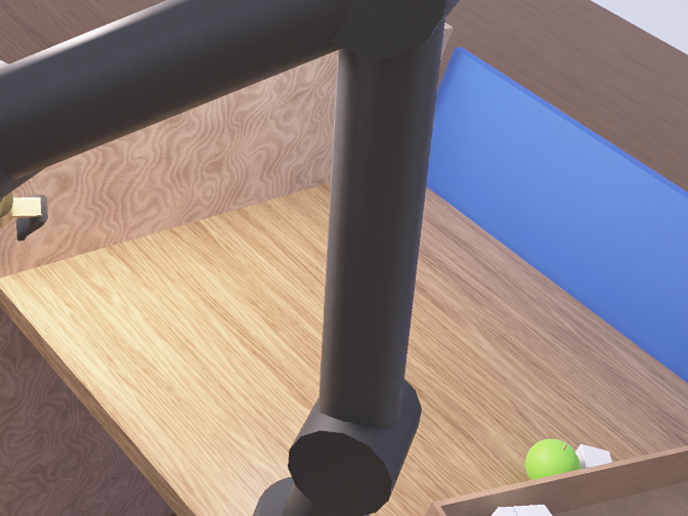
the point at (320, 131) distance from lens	143.9 cm
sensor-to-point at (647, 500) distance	116.9 cm
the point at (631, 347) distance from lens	142.9 cm
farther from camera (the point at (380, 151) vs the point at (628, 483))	The point at (628, 483)
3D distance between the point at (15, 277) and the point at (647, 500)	81.9 cm
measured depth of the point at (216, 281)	125.6 cm
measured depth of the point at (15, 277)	114.3 cm
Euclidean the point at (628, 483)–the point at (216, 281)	57.4 cm
